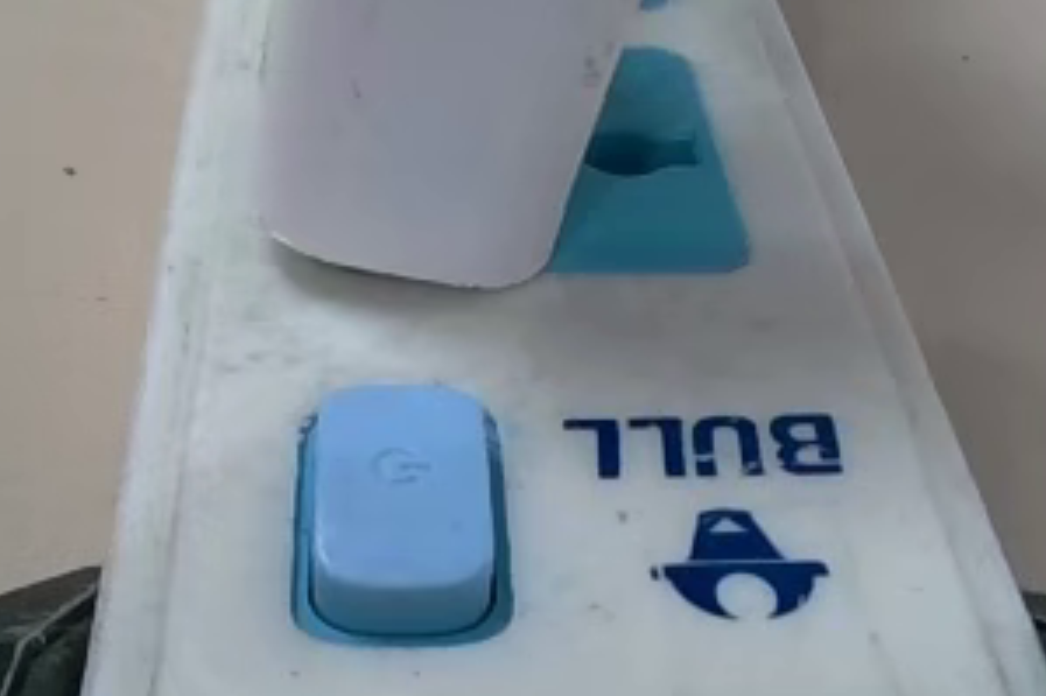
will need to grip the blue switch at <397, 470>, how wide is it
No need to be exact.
11 mm

